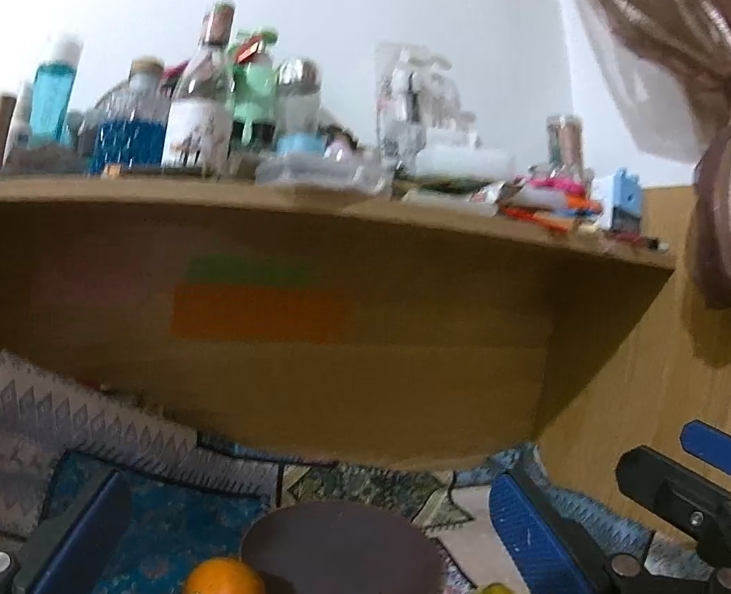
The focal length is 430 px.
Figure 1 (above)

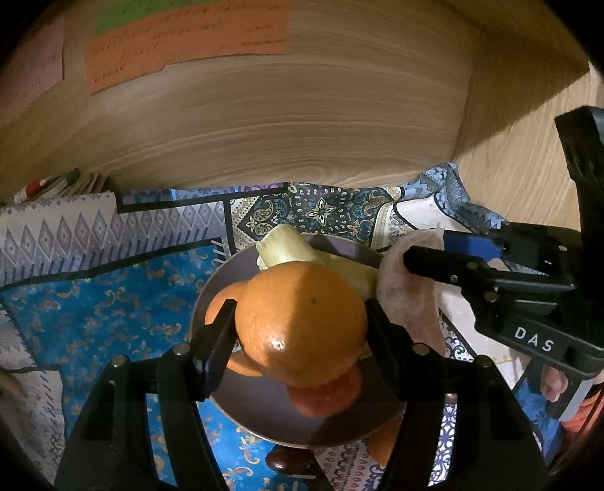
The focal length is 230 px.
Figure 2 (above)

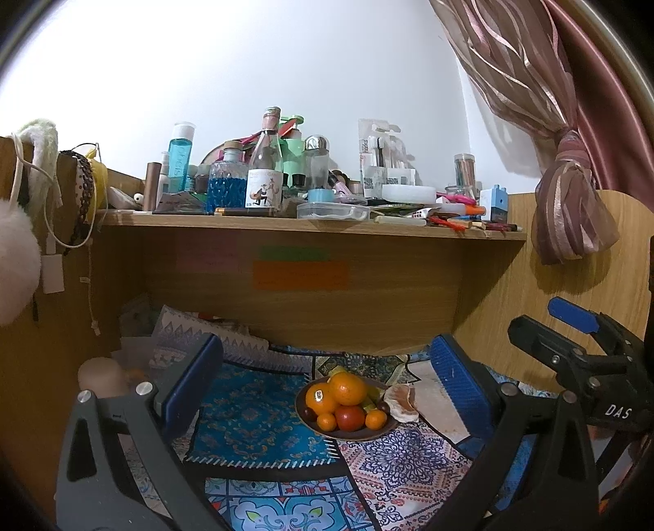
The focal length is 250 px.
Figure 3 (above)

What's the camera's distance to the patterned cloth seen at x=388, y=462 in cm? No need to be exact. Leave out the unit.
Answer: 27
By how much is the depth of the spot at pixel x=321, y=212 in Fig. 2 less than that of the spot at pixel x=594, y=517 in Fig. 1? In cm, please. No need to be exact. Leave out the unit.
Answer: 16
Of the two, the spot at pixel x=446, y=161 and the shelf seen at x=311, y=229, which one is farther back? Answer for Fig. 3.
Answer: spot at pixel x=446, y=161
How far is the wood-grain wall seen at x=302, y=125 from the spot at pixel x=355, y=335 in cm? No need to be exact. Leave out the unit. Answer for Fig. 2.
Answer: 22
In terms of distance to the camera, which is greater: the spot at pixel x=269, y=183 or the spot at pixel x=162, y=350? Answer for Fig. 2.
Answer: spot at pixel x=269, y=183
